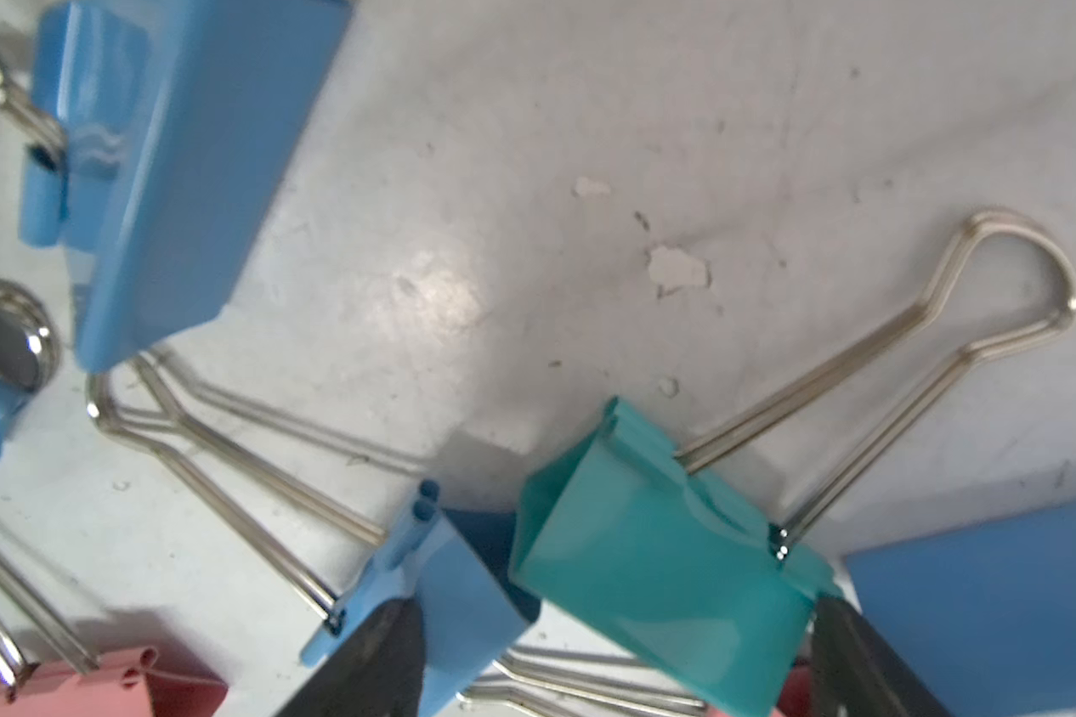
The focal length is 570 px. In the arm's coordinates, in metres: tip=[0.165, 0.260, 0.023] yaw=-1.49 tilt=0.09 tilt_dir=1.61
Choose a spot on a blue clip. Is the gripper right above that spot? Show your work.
Blue clip: pixel (456, 590)
Spot straight below the gripper: (626, 575)
Gap right in the image ≈ -0.024 m
Gap up in the image ≈ 0.011 m, after correcting for the viewing angle (in raw pixels, the point is below the landing spot)
Image right, in the arm's axes = (cos(yaw), sin(yaw)) = (cos(-1.49), sin(-1.49)) = (0.081, -0.997)
Image up, in the arm's axes = (-sin(yaw), cos(yaw)) = (0.997, 0.081)
Move = gap right * image right + gap up * image up = -0.024 * (0.081, -0.997) + 0.011 * (0.997, 0.081) = (0.009, 0.025) m
New position = tip + move = (0.165, 0.260) + (0.009, 0.025) = (0.174, 0.285) m
Length of the move = sqrt(0.009^2 + 0.025^2) = 0.027 m
Lined up (within 0.02 m)? 0.027 >= 0.02, so no
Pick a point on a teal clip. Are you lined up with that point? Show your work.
Teal clip: pixel (660, 571)
Spot straight below the gripper: (626, 575)
Gap right in the image ≈ 0.006 m
Gap up in the image ≈ 0.016 m
Image right, in the arm's axes = (cos(yaw), sin(yaw)) = (cos(-1.49), sin(-1.49)) = (0.081, -0.997)
Image up, in the arm's axes = (-sin(yaw), cos(yaw)) = (0.997, 0.081)
Move = gap right * image right + gap up * image up = 0.006 * (0.081, -0.997) + 0.016 * (0.997, 0.081) = (0.016, -0.005) m
New position = tip + move = (0.165, 0.260) + (0.016, -0.005) = (0.181, 0.255) m
Length of the move = sqrt(0.016^2 + (-0.005)^2) = 0.017 m
Lined up (within 0.02 m)? 0.017 < 0.02, so yes
